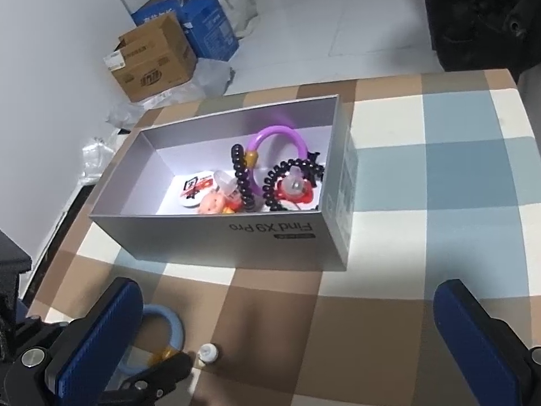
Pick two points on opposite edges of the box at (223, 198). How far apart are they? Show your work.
Physical size ~ 11.4 cm
Edge pixels: (223, 111), (223, 266)
Size in pixels = 266 - 111 = 155 px
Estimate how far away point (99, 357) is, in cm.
7.2
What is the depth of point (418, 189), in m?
0.229
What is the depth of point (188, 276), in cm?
24.4
